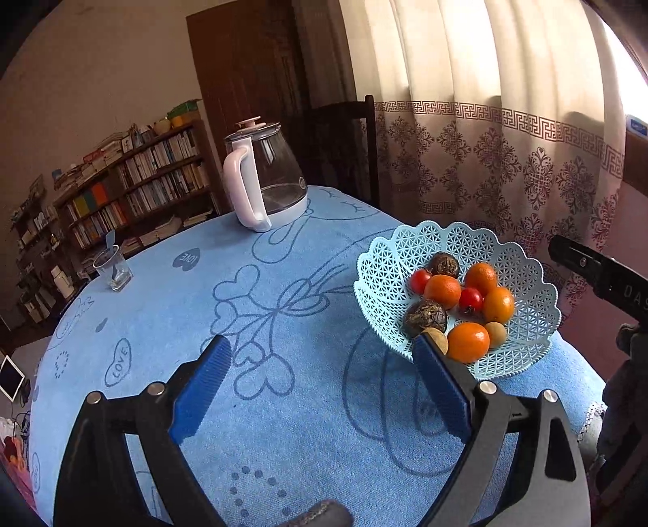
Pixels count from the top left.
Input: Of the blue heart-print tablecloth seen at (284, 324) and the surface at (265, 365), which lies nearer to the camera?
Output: surface at (265, 365)
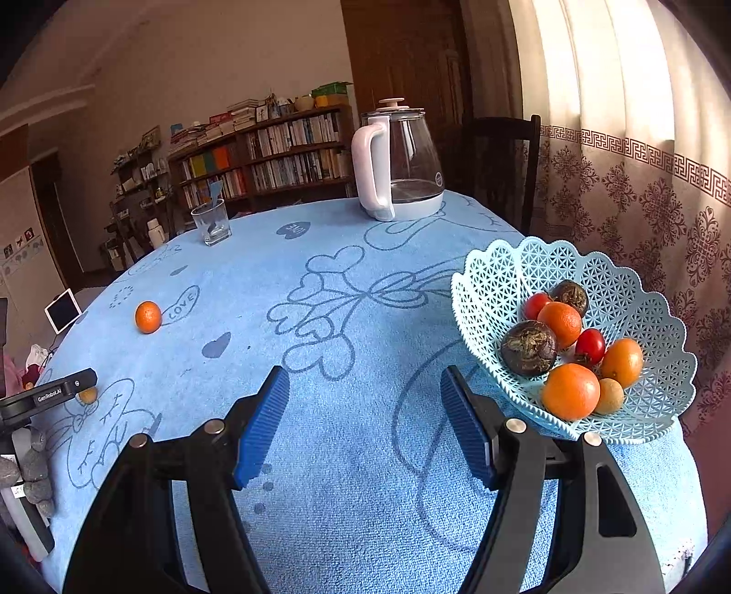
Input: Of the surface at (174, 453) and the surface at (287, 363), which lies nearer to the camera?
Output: surface at (174, 453)
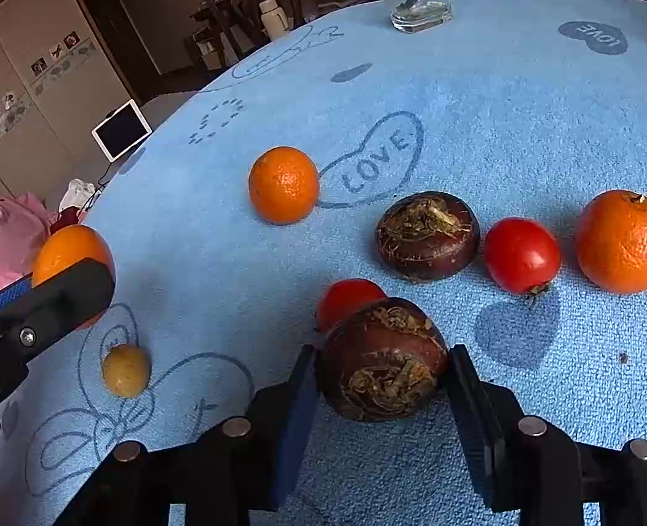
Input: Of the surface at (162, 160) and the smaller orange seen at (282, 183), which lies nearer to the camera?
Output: smaller orange seen at (282, 183)
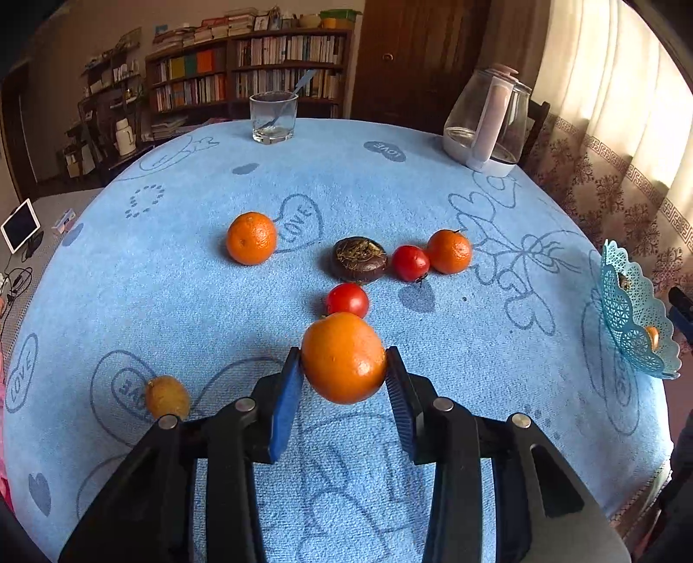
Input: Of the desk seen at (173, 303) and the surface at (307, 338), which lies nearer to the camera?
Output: surface at (307, 338)
